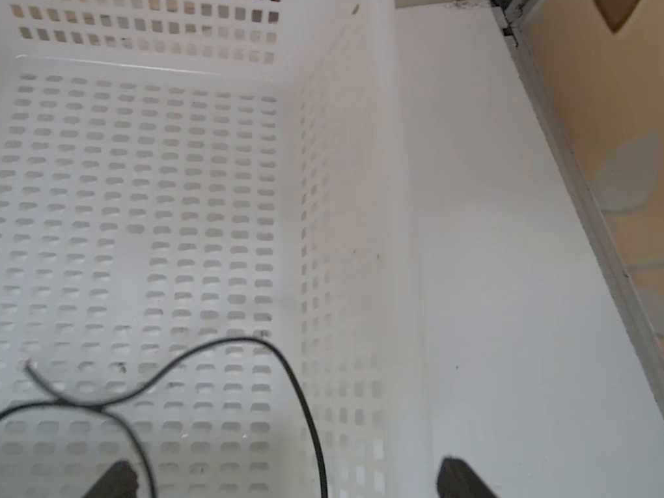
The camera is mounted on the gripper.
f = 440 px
The distance from the camera to the spot at (373, 44) is 8.1 in.
The Euclidean distance from the spot at (18, 416) to the spot at (291, 187) measures 7.6 in.
The distance between the lens and the spot at (164, 146) is 10.7 in.
